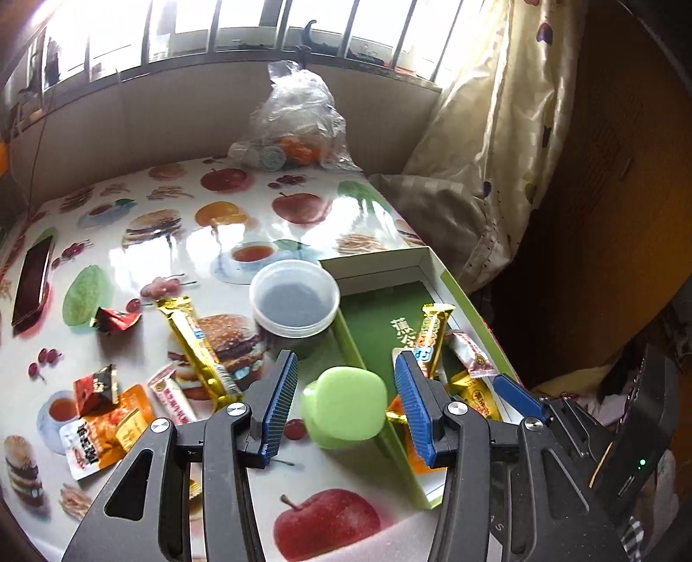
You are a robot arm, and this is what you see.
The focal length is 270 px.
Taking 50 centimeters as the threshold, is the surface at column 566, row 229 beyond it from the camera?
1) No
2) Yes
2)

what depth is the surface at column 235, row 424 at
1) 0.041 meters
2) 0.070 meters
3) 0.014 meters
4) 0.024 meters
2)

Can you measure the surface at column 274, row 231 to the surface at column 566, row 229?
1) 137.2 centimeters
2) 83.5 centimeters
2)

